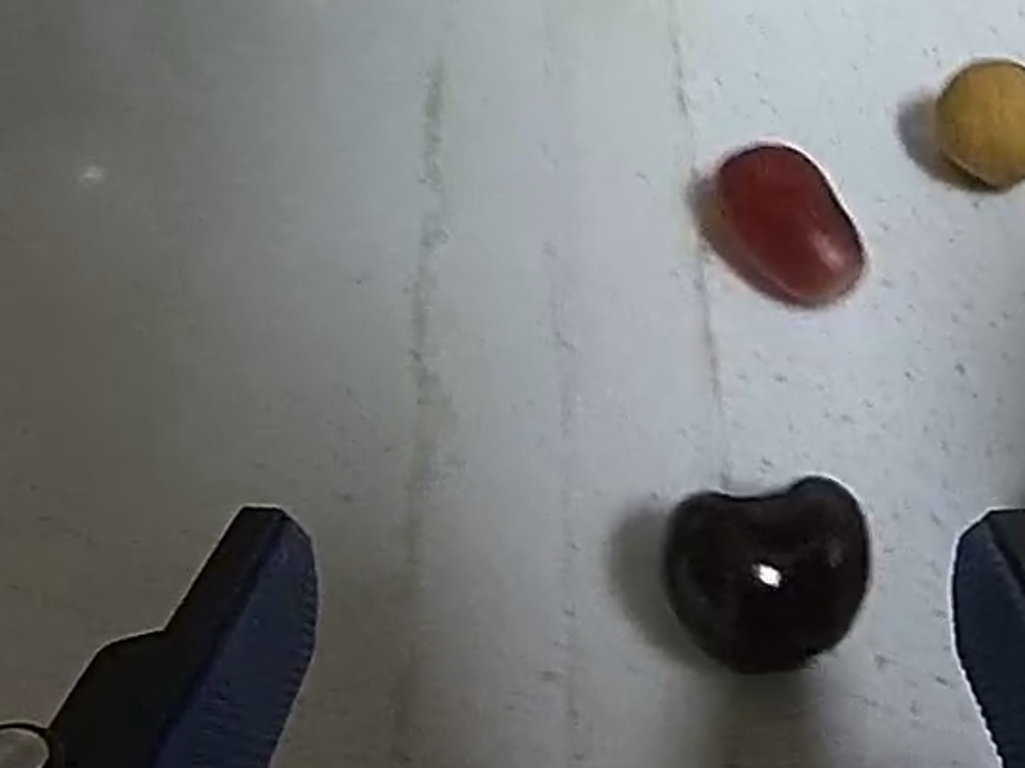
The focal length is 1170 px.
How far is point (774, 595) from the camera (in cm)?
14.3
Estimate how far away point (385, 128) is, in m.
0.228
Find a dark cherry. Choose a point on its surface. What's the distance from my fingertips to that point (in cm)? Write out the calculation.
Where the fingertips would meet: pixel (629, 528), depth ≈ 13.1 cm
Dark cherry: pixel (766, 574), depth ≈ 14.4 cm
Forward = object depth - fingertip depth = 14.4 - 13.1 = 1.3 cm
Right of the fingertips ≈ 1.7 cm
Down from the fingertips ≈ 1.0 cm
Distance = √(forward² + right² + down²) = √(1.3² + 1.7² + 1.0²) = 2.4 cm
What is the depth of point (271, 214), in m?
0.215
